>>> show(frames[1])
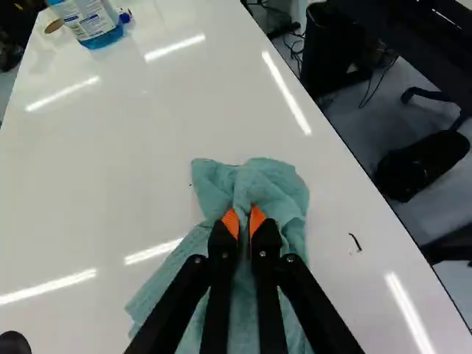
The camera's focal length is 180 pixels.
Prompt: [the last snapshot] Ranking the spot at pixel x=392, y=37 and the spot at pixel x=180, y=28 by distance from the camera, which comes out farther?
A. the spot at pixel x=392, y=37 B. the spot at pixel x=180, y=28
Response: A

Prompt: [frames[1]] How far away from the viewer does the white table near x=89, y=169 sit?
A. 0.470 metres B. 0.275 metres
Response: B

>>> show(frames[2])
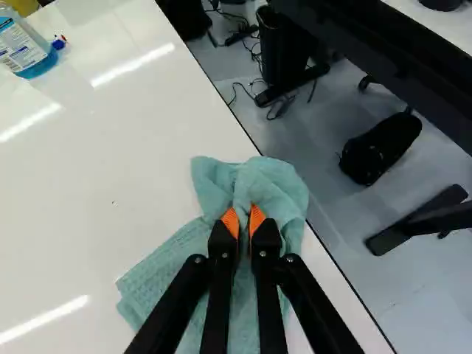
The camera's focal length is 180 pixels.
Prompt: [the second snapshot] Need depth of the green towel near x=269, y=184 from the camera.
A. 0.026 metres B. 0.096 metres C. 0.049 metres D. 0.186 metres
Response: D

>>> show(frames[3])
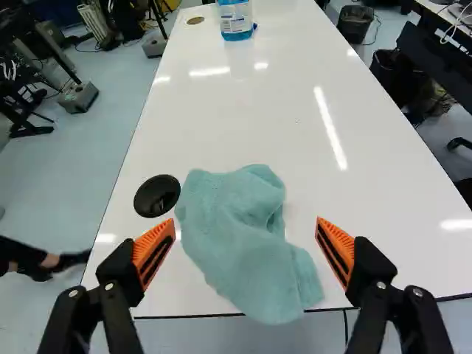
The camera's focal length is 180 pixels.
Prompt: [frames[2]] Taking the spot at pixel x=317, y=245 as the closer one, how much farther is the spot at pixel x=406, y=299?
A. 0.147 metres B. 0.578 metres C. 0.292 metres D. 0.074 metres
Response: B

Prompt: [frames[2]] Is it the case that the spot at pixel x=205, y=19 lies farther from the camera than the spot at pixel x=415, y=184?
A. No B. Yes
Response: B

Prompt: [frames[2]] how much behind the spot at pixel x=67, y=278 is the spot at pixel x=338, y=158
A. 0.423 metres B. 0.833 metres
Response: B

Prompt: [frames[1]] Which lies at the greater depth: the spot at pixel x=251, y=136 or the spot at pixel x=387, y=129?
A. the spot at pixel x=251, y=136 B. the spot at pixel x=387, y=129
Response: B

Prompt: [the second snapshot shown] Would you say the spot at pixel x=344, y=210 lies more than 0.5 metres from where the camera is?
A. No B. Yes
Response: B

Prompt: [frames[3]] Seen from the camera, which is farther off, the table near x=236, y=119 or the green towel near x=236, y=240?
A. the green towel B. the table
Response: B

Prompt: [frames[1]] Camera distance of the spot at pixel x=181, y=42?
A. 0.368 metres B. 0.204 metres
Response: A

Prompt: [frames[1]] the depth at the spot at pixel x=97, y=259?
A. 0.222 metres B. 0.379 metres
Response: A

